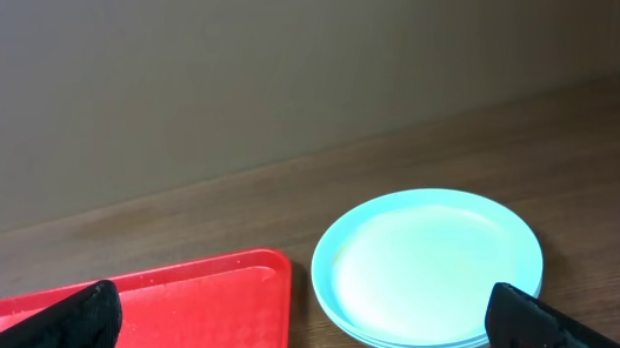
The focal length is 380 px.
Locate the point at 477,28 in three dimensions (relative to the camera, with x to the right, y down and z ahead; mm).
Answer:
(241, -210, 545)

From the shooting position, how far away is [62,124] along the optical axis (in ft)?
1.906

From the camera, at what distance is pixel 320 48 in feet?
1.794

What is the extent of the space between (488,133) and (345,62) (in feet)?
0.735

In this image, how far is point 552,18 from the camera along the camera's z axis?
0.543 metres

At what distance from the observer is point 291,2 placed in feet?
1.692

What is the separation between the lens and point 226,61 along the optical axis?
0.549 metres

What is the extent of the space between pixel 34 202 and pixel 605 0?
94.6cm

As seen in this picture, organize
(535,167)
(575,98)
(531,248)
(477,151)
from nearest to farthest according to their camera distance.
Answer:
(531,248) → (535,167) → (477,151) → (575,98)

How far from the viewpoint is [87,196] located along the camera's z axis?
64.3 cm

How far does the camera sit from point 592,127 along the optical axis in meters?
0.469

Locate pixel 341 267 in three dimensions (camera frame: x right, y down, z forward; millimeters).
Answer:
(29, 86, 356)

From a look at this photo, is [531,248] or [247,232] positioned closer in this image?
[531,248]

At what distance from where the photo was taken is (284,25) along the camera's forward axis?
529 millimetres

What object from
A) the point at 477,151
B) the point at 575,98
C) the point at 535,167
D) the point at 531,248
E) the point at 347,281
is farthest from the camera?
the point at 575,98

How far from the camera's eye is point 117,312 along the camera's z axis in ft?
0.311

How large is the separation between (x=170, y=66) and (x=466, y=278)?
0.472 meters

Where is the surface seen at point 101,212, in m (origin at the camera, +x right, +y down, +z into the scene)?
(-0.351, 0.064, 0.637)

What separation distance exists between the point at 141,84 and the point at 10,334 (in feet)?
1.823

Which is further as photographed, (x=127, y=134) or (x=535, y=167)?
(x=127, y=134)
